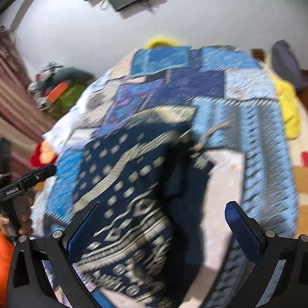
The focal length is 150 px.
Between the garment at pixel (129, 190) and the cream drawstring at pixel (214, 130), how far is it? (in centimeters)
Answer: It's about 16.7 centimeters.
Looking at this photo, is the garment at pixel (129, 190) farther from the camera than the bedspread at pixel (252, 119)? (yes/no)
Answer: No.
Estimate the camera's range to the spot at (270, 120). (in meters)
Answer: It's roughly 0.195 meters from the lens.
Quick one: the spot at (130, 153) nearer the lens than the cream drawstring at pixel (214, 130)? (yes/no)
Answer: Yes.
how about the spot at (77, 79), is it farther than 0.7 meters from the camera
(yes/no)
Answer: Yes.
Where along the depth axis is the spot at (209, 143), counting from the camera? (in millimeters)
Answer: It's 218 millimeters away.
